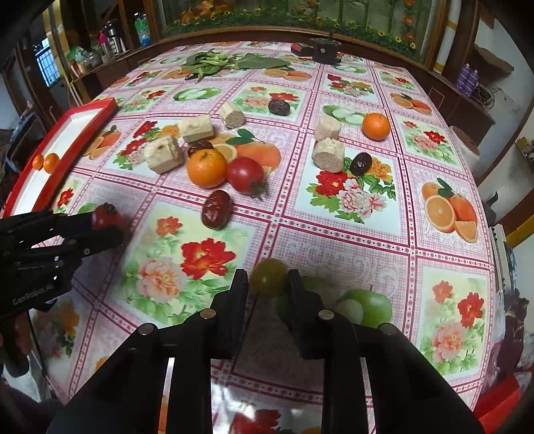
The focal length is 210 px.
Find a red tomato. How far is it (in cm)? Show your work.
Location: (245, 174)
Opposite edges: (241, 193), (254, 160)
Span in the image = √((254 − 241)² + (193 − 160)²) = 35 px
Real span ≈ 2.8 cm
Depth = focal length × real span / span in the image = 210 × 2.8 / 35 = 16.8 cm
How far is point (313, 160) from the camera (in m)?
0.18
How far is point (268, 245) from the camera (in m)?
0.15
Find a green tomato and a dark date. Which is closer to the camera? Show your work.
Green tomato: at (269, 277), depth ≈ 12.1 cm
Dark date: at (216, 209), depth ≈ 14.8 cm
Comparison: 12.1 < 14.8
Closer: green tomato
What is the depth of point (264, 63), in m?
0.33
